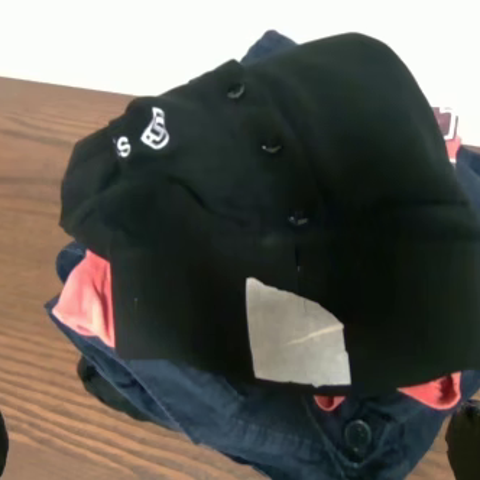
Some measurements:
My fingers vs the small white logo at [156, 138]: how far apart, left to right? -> About 3.8 cm left.
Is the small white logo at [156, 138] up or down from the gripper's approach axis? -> Move up.
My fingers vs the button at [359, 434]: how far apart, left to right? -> About 7.1 cm right.
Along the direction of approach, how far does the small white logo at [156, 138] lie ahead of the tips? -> About 18.2 cm along the axis.
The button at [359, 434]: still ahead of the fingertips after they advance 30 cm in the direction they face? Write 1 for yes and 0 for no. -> 0
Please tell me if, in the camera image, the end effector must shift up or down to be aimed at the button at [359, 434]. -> Down, in its own frame.
